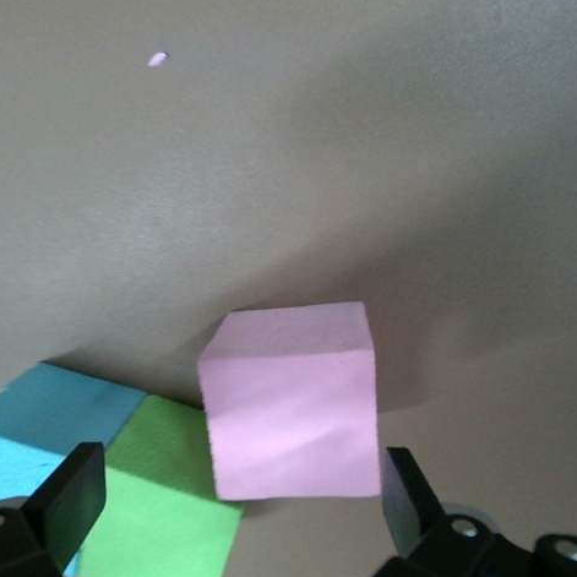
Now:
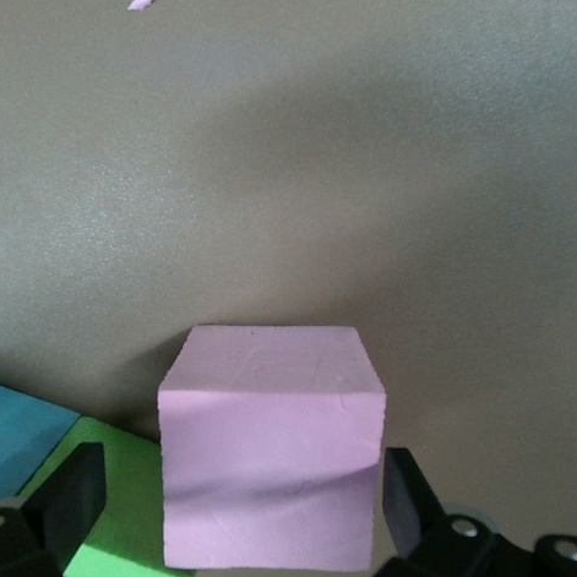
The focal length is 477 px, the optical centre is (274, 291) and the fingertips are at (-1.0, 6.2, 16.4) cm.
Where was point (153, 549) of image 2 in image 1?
[209, 485]
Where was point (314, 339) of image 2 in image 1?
[325, 314]
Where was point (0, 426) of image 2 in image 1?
[86, 404]
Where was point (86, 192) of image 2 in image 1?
[132, 214]
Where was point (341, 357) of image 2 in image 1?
[344, 325]
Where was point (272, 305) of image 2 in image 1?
[291, 290]
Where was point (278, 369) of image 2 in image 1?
[292, 339]
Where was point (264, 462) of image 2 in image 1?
[285, 412]
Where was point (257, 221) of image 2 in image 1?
[270, 221]
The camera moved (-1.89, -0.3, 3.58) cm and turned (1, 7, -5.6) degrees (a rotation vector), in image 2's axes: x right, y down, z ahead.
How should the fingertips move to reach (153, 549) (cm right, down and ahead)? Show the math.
In image 1: (209, 485)
Lens distortion: small
Without the rotation = (209, 485) rotated by (-1, -7, 5.6) degrees = (128, 490)
Shift in y = 490 − 549 = -59 px
Pixels from centre = 490 − 291 = 199 px
Depth = (focal length × move down − pixels from centre × move ahead) / shift = (477 × (-0.3) − 199 × 3.58) / (-59) = (-143.1 − 712.42) / (-59) = -855.52 / (-59) = 14.5 cm
Right of the camera = (x − centre x) × depth / focal length = (153 − 274) × 14.5 / 477 = -3.7 cm
Down from the camera = (y − centre y) × depth / focal length = (549 − 291) × 14.5 / 477 = 7.8 cm
Offset = (right, down, depth) − fingertips = (-3.7, 7.8, 14.5) − (-1.0, 6.2, 16.4) = (-2.7, 1.6, -1.9) cm
Between the fingers? maybe
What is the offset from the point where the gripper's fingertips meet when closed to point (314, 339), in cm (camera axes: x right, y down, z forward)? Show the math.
In image 1: (325, 314)
Lens distortion: small
Without the rotation = (325, 314) rotated by (-1, -7, 5.6) degrees = (264, 324)
Shift in x = 264 − 314 = -50 px
Pixels from centre = 264 − 274 = -10 px
Depth = (focal length × move right − pixels from centre × move ahead) / shift = (477 × (-1.89) − (-10) × 3.58) / (-50) = (-901.53 − (-35.8)) / (-50) = -865.73 / (-50) = 17.3 cm
Right of the camera = (x − centre x) × depth / focal length = (314 − 274) × 17.3 / 477 = 1.5 cm
Down from the camera = (y − centre y) × depth / focal length = (339 − 291) × 17.3 / 477 = 1.7 cm
Offset = (right, down, depth) − fingertips = (1.5, 1.7, 17.3) − (-1.0, 6.2, 16.4) = (2.5, -4.5, 0.9) cm
Between the fingers? no
